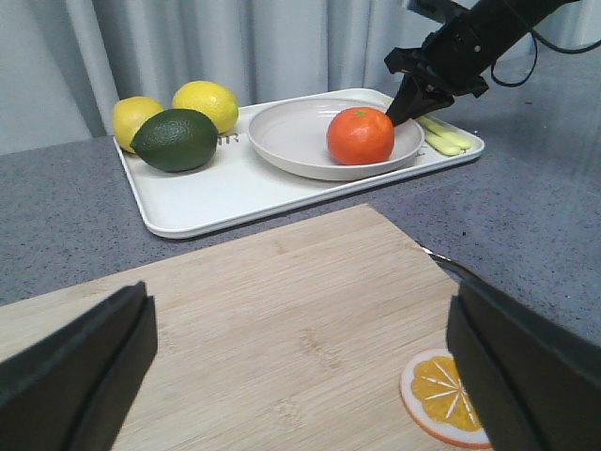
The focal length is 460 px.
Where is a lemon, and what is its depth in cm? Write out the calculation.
Pixel: (211, 104)
Opposite edges: (181, 86), (237, 119)
Apparent span = √((237 - 181)² + (119 - 86)²) = 65 px
Actual span ≈ 7.7 cm
Distance from the camera = focal length · actual span / apparent span = 460 · 7.7 / 65 = 54.5 cm
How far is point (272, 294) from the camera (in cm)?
31.1
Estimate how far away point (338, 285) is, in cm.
31.8
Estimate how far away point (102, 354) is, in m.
0.082
